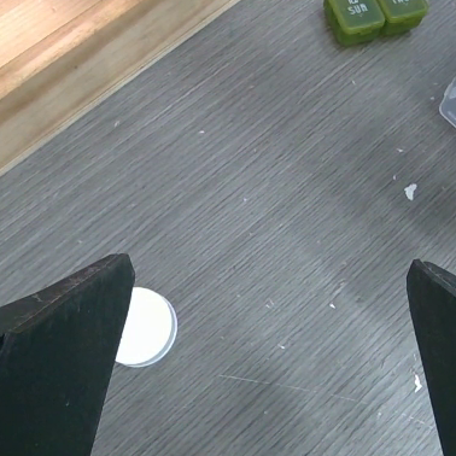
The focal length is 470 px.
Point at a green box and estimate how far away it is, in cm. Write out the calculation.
Pixel: (354, 12)
Opposite edges: (330, 22), (375, 0)
Size in pixels = sqrt((375 - 330)^2 + (22 - 0)^2) = 50 px
Physical size ≈ 3.1 cm
Depth = focal length * physical size / size in pixels = 470 * 3.1 / 50 = 29.1 cm
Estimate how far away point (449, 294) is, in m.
0.116
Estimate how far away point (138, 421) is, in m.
0.233
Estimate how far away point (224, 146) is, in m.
0.288
